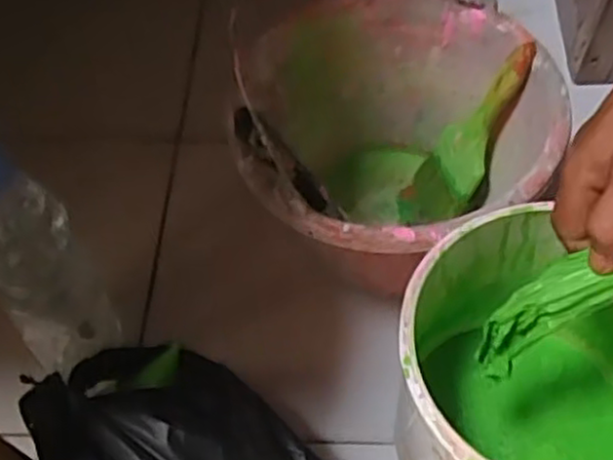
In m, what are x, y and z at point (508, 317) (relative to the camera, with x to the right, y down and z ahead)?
(0.110, 0.048, 0.389)

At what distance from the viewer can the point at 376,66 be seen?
634 mm

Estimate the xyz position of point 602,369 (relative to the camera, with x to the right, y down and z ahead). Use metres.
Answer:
(0.227, 0.107, 0.540)

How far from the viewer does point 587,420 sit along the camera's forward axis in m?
0.530

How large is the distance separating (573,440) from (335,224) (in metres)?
0.247

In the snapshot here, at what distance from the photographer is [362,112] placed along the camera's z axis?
663mm

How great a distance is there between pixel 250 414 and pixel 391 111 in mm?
329

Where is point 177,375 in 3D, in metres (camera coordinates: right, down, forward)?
(-0.081, 0.092, 0.456)

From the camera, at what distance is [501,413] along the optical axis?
54.2 cm

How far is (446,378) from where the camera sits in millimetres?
562

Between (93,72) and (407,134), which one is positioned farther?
(93,72)

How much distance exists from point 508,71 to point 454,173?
3.97 inches

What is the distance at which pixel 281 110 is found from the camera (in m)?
0.600

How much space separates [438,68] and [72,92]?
2.754ft

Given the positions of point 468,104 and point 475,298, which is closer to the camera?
point 475,298

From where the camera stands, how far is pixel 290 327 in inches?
23.07

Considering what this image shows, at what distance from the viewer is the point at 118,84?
4.298 feet

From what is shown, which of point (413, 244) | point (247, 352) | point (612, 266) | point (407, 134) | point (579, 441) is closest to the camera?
point (612, 266)

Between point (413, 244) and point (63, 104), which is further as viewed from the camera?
point (63, 104)

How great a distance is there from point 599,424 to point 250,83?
0.370 m

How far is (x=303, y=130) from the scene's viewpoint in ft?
2.115

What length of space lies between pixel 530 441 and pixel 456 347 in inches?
3.61

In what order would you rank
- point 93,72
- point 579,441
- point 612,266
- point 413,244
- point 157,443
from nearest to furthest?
point 612,266 → point 157,443 → point 413,244 → point 579,441 → point 93,72
